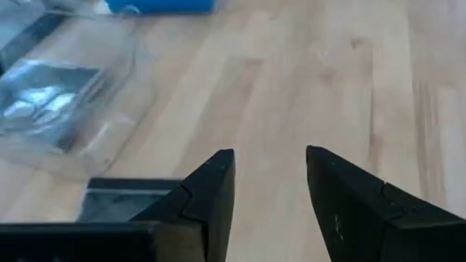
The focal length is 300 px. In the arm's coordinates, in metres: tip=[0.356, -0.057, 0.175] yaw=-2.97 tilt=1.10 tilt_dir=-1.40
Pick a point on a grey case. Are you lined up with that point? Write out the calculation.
Grey case: at (32, 101)
Going straight down, the gripper lands: below the picture
Gap right in the picture ≈ -0.277 m
Gap up in the picture ≈ 0.201 m
Picture right, in the arm's axes = (cos(yaw), sin(yaw)) = (cos(-2.97), sin(-2.97)) = (-0.985, -0.171)
Picture up, in the arm's axes = (-sin(yaw), cos(yaw)) = (0.171, -0.985)
Move = gap right × picture right + gap up × picture up = -0.277 × (-0.985, -0.171) + 0.201 × (0.171, -0.985) = (0.307, -0.151) m
New position = tip + move = (0.356, -0.057) + (0.307, -0.151) = (0.663, -0.208) m
Distance to move = √(0.307² + (-0.151)²) = 0.342 m
Lined up (within 0.02 m)? 0.342 ≥ 0.02, so no
